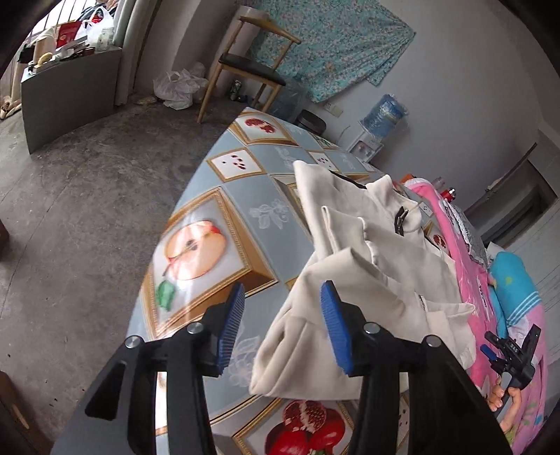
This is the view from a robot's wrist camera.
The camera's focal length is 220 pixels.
From where the picture was taken, point (399, 245) is about 33.2 centimetres away.
Between point (180, 259) and point (268, 132), the one more in the foreground is point (180, 259).
Comparing how far point (170, 268) and point (285, 351) are from the camera, the farther is point (170, 268).
Point (310, 133) is at a depth of 47.5 centimetres.
Point (263, 356) appears at a camera distance of 14.9 centimetres.
